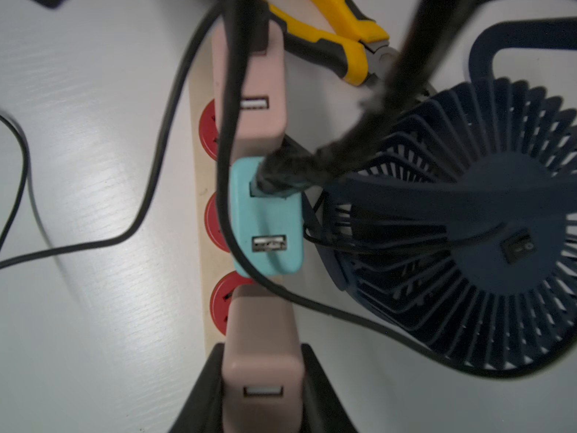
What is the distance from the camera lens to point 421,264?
0.119 meters

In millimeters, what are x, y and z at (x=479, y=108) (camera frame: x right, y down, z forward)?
(86, -46, 123)

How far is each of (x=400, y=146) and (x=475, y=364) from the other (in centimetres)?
10.0

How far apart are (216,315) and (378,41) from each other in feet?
0.598

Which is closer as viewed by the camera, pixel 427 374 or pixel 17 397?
pixel 17 397

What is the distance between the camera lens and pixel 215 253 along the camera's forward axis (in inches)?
5.21

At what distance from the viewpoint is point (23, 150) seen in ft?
0.435

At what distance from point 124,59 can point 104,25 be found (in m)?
0.022

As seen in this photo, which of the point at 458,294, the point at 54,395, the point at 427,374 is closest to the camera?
the point at 458,294

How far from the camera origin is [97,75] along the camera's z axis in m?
0.141

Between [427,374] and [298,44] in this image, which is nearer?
[298,44]

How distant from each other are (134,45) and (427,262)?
20.0cm

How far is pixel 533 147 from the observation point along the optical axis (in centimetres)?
12.8

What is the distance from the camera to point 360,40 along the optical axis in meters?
0.161

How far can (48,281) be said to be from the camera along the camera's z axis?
13.8 centimetres

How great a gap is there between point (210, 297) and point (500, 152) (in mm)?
154

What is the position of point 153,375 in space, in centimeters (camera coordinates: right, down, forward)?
(-8.8, 9.6, 15.2)

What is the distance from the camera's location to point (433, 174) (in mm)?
119

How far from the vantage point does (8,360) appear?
13.4 cm

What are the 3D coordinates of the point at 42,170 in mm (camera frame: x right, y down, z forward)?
(-151, -26, 136)

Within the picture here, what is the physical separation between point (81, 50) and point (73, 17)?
1.9 centimetres

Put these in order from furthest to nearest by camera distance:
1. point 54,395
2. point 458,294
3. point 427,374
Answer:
point 427,374
point 54,395
point 458,294
